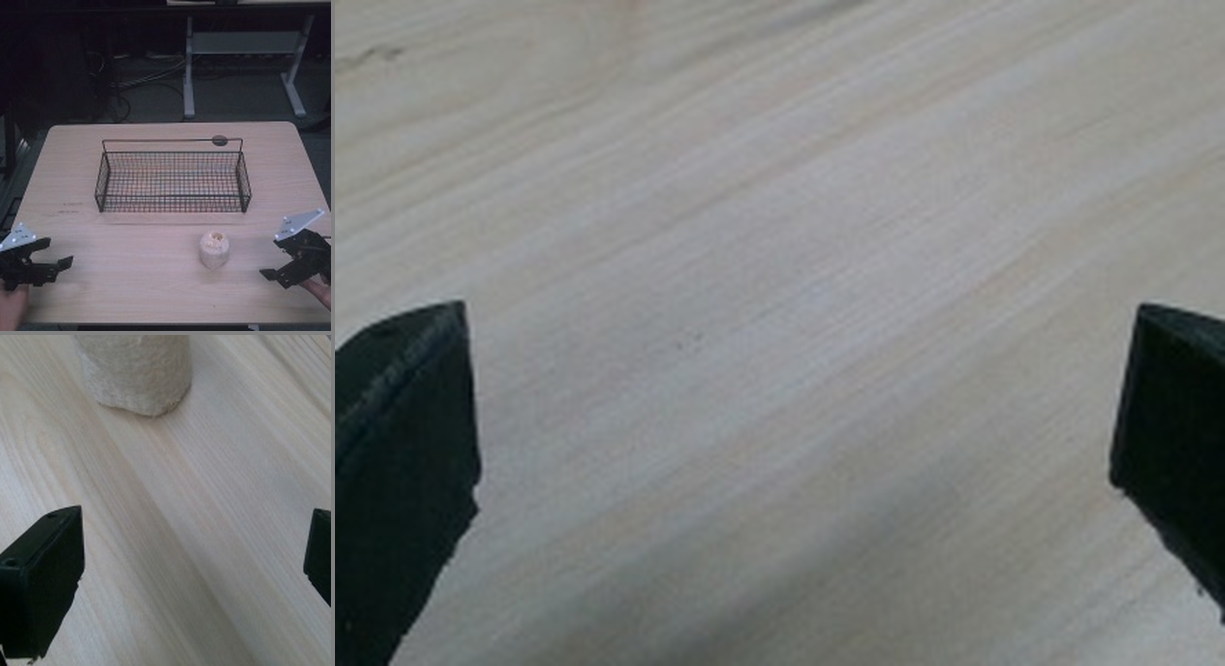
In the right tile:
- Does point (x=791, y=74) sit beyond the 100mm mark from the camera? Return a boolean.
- true
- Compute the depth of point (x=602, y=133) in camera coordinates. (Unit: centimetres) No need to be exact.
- 19cm
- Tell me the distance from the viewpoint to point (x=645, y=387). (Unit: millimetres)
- 159mm
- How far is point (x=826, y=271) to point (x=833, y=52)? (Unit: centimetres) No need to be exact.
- 7cm
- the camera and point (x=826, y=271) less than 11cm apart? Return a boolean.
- false
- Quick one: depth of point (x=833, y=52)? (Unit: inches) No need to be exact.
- 8in
